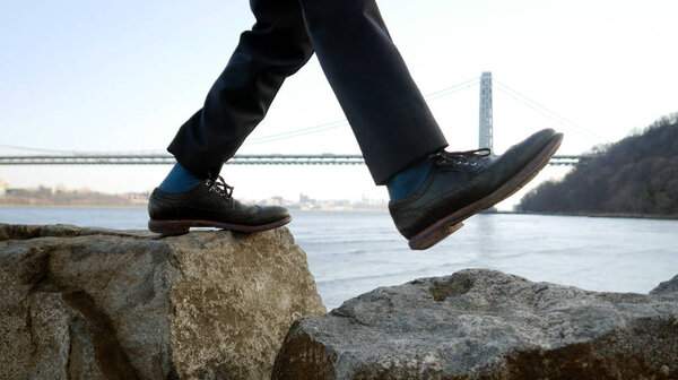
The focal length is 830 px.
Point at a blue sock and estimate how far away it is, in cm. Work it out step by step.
Location: (408, 179)
Edge pixels: (389, 196), (432, 158)
Size in the image = √((432 − 389)² + (196 − 158)²) = 57 px
True size ≈ 8.7 cm
Depth = focal length × true size / size in the image = 830 × 8.7 / 57 = 126.7 cm
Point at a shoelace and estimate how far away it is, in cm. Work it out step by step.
Location: (461, 157)
Edge pixels: (435, 160), (490, 153)
Size in the image = √((490 − 435)² + (160 − 153)²) = 55 px
True size ≈ 8.7 cm
Depth = focal length × true size / size in the image = 830 × 8.7 / 55 = 131.3 cm
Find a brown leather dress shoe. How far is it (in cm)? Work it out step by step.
Location: (468, 188)
Edge pixels: (396, 226), (561, 134)
Size in the image = √((561 − 396)² + (226 − 134)²) = 189 px
True size ≈ 28.7 cm
Depth = focal length × true size / size in the image = 830 × 28.7 / 189 = 126.0 cm
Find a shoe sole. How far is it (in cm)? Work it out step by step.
Location: (486, 201)
Edge pixels: (413, 249), (562, 141)
Size in the image = √((562 − 413)² + (249 − 141)²) = 184 px
True size ≈ 27.8 cm
Depth = focal length × true size / size in the image = 830 × 27.8 / 184 = 125.4 cm
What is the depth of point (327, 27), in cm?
124.6
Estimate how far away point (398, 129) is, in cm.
123.7
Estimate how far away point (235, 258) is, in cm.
153.6
